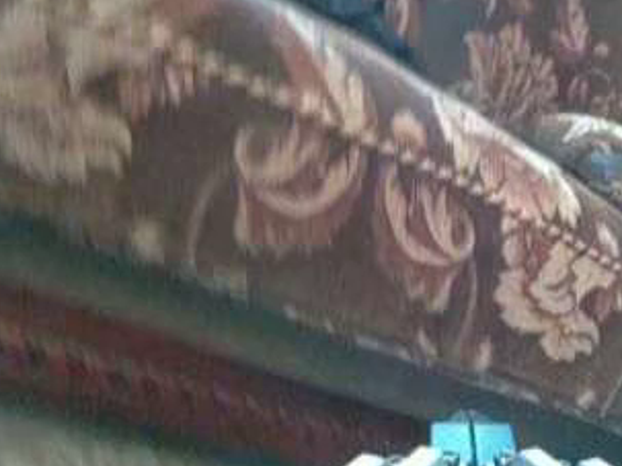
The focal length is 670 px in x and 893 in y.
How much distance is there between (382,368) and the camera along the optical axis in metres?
0.875

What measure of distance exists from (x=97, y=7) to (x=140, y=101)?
0.223ft

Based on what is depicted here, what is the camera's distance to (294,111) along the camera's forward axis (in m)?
0.677

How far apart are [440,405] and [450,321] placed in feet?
0.601

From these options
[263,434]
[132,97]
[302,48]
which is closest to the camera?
[132,97]

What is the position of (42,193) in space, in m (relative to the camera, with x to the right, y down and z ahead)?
(-0.226, -0.026, 0.629)

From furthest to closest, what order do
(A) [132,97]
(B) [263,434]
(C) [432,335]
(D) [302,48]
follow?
(B) [263,434]
(C) [432,335]
(D) [302,48]
(A) [132,97]

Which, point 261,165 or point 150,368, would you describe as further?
point 150,368

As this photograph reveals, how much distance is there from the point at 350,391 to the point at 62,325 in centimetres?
33.9

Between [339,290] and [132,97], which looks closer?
[132,97]

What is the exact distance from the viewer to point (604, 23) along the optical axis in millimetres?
1462

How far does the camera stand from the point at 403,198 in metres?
0.721

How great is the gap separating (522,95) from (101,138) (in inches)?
39.21

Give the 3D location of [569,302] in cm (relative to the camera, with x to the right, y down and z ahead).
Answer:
(33.1, 6.7, 81.3)

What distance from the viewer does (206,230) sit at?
0.671m

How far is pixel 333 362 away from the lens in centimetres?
85.4

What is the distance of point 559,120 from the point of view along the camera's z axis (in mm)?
1224

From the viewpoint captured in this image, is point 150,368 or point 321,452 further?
point 321,452

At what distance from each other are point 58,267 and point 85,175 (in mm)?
141

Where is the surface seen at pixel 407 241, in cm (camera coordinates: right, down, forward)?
(10.8, 0.6, 73.2)

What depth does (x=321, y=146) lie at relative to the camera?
2.255 feet

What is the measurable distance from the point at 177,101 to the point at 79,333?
0.800 ft

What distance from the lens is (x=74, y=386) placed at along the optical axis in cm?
78.0
